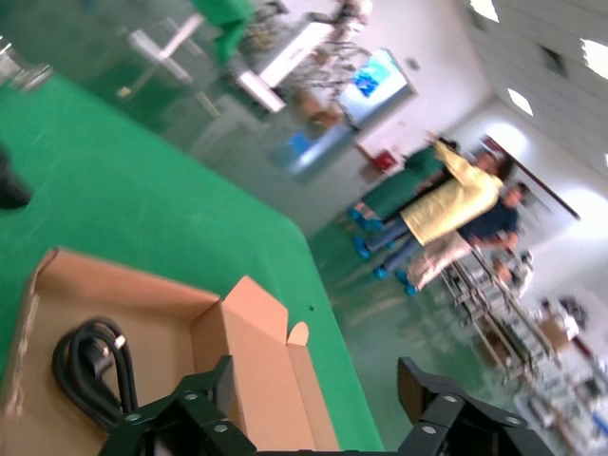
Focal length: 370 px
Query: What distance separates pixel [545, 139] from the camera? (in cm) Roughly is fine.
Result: approx. 558 centimetres
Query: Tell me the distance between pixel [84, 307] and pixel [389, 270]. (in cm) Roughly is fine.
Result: approx. 330 centimetres
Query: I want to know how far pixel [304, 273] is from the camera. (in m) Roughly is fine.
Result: approx. 0.73 metres
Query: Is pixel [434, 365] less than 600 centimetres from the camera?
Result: yep
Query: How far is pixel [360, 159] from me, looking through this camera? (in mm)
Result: approx. 6229 millimetres
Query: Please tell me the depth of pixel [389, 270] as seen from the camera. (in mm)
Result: approx. 3477 millimetres
